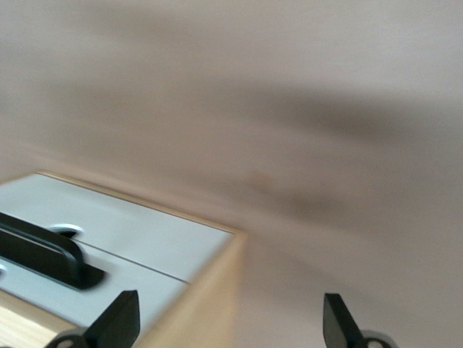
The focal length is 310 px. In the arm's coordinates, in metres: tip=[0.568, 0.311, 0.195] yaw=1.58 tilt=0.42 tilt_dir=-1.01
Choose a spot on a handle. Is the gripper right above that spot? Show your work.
Handle: at (27, 244)
Where the gripper would land: (308, 183)
Gap right in the image ~ -0.218 m
Gap up in the image ~ -0.028 m
Image right, in the arm's axes = (cos(yaw), sin(yaw)) = (cos(1.58), sin(1.58)) = (-0.009, 1.000)
Image up, in the arm's axes = (-sin(yaw), cos(yaw)) = (-1.000, -0.009)
Move = gap right * image right + gap up * image up = -0.218 * (-0.009, 1.000) + (-0.028) * (-1.000, -0.009) = (0.030, -0.218) m
New position = tip + move = (0.568, 0.311) + (0.030, -0.218) = (0.598, 0.093) m
Length of the move = sqrt(0.030**2 + (-0.218)**2) = 0.220 m
Lined up (within 0.02 m)? 0.220 >= 0.02, so no
